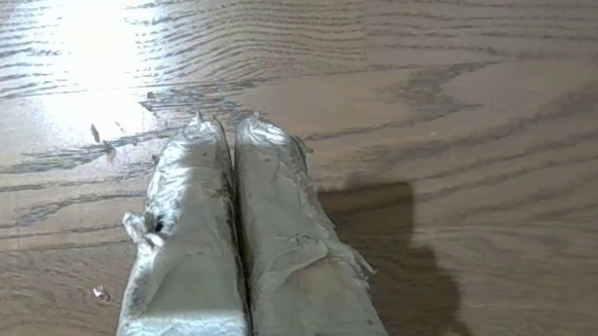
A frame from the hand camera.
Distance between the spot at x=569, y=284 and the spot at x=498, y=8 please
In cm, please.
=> 23.4cm
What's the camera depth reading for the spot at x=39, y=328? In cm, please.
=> 54.0cm
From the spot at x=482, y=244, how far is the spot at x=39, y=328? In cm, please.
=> 38.1cm
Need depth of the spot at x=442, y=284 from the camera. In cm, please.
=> 58.0cm
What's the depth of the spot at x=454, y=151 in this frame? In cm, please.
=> 57.5cm
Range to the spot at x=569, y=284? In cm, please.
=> 59.5cm
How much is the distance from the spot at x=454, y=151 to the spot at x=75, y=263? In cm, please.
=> 33.0cm
